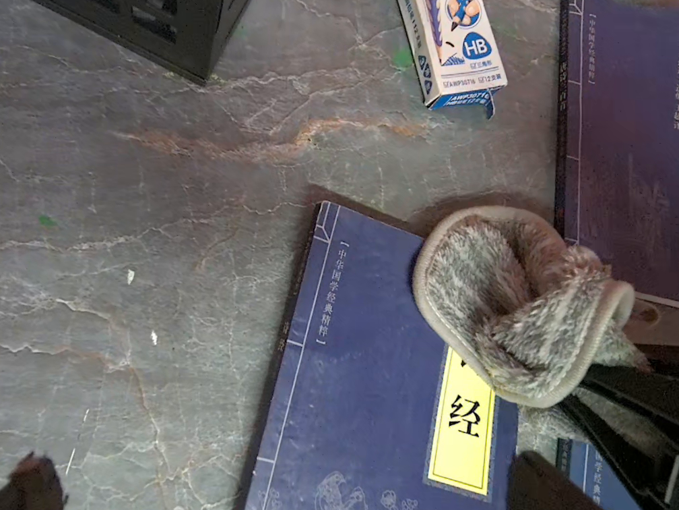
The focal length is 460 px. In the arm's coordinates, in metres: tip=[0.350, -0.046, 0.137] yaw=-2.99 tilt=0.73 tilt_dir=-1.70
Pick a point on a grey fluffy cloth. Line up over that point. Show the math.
Grey fluffy cloth: at (511, 303)
Going straight down, the gripper lands at: (219, 397)
Offset right in the picture ≈ 0.144 m
Offset up in the picture ≈ 0.041 m
Picture right, in the arm's axes = (cos(yaw), sin(yaw)) = (cos(-2.99), sin(-2.99)) = (-0.989, -0.151)
Picture up, in the arm's axes = (-sin(yaw), cos(yaw)) = (0.151, -0.989)
Move = offset right × picture right + offset up × picture up = 0.144 × (-0.989, -0.151) + 0.041 × (0.151, -0.989) = (-0.136, -0.062) m
Goal = tip + move = (0.350, -0.046) + (-0.136, -0.062) = (0.214, -0.108) m
Length of the move = √((-0.136)² + (-0.062)²) = 0.149 m
Lined up to begin with (within 0.02 m)? 0.149 ≥ 0.02, so no
